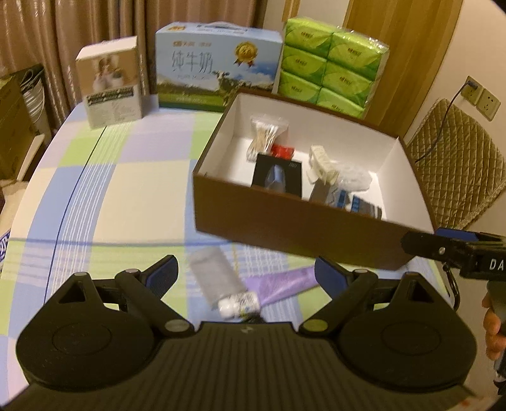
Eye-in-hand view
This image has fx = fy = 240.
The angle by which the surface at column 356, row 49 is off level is 86 deg.
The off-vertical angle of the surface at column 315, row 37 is 3 deg.
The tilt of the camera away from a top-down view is 38 deg.
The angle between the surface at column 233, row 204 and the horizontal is 90 deg.
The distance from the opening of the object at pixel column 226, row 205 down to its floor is 114 millimetres.
